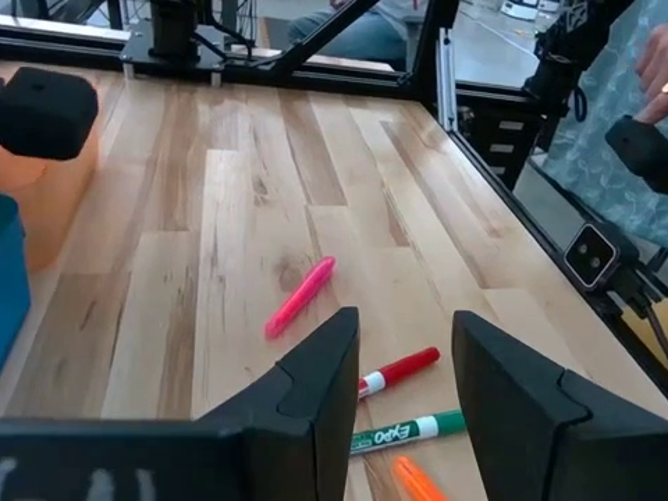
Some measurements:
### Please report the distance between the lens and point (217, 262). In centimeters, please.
35.1 cm from the camera.

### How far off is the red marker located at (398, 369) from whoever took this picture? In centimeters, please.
Its depth is about 27.9 cm.

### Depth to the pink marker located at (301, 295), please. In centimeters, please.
32.2 cm, roughly.

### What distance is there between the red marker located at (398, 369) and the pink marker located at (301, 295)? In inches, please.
I get 3.4 in.

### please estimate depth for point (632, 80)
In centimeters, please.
It's 212.4 cm away.

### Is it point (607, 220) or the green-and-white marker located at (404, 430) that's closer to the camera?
The green-and-white marker located at (404, 430) is in front.

